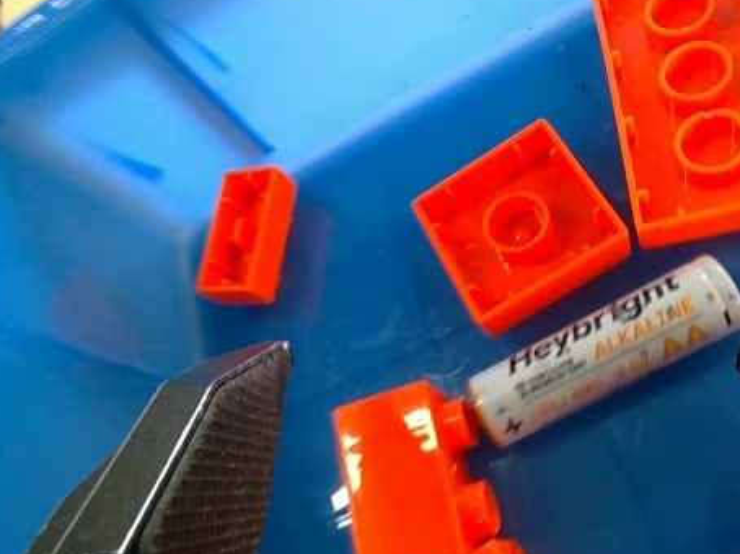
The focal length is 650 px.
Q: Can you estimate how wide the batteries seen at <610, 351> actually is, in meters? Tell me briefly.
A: Width-wise, the batteries seen at <610, 351> comes in at 0.016 m.
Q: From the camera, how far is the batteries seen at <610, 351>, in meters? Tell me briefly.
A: The batteries seen at <610, 351> appears at a camera distance of 0.124 m.
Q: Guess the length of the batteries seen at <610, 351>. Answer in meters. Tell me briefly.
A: The maximum extent of the batteries seen at <610, 351> is roughly 0.054 m.
